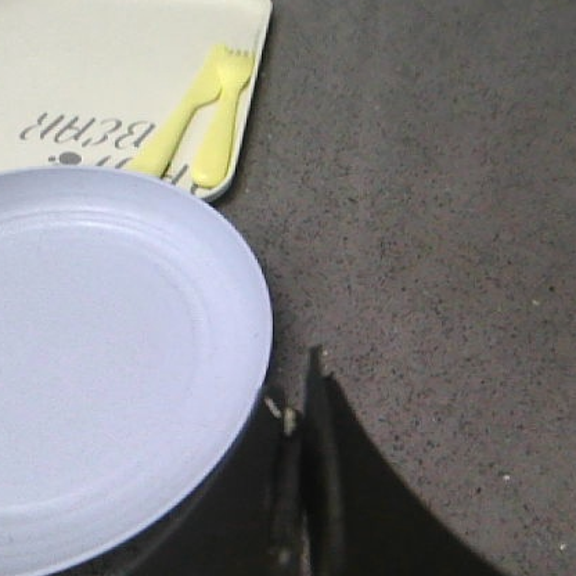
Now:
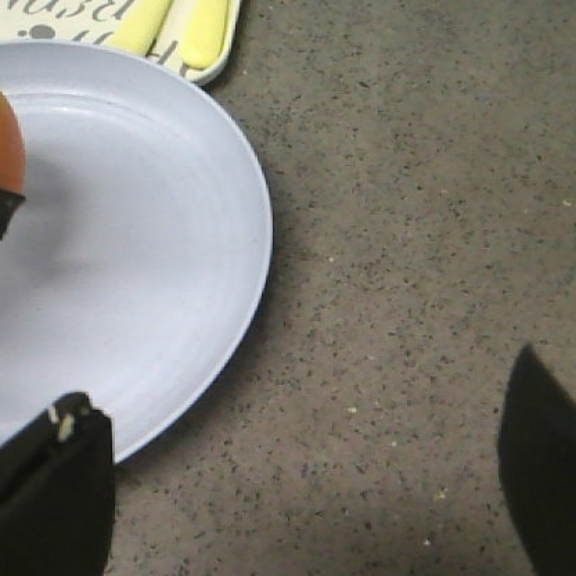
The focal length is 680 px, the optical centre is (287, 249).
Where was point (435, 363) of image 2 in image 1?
[422, 447]
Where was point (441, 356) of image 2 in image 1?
[427, 440]
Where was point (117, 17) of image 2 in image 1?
[135, 145]
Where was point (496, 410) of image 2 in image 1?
[479, 490]
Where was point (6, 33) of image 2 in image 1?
[38, 159]
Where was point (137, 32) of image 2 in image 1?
[153, 157]
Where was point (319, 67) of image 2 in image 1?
[312, 185]
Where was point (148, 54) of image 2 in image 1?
[163, 176]
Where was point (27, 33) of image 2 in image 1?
[56, 159]
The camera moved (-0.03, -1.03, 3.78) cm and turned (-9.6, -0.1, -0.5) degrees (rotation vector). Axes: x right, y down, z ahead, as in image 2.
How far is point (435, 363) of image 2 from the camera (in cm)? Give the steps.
Match in image 1: (422, 447)
Lens distortion: small
With the camera's turn undone = (422, 447) rotated by (9.6, 0.1, 0.5) degrees = (417, 329)
Shift in y = 329 - 363 = -34 px
Pixels from centre = 329 - 249 = 80 px
Depth = (focal length · move down - pixels from centre · move ahead) / shift = (680 · (-1.03) - 80 · 3.78) / (-34) = (-700.4 - 302.4) / (-34) = -1002.8 / (-34) = 29.5 cm
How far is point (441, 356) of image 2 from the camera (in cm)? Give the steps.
Match in image 1: (427, 440)
Lens distortion: small
With the camera's turn undone = (427, 440) rotated by (9.6, 0.1, 0.5) degrees = (423, 323)
Shift in y = 323 - 356 = -33 px
Pixels from centre = 323 - 249 = 74 px
Depth = (focal length · move down - pixels from centre · move ahead) / shift = (680 · (-1.03) - 74 · 3.78) / (-33) = (-700.4 - 279.72) / (-33) = -980.12 / (-33) = 29.7 cm
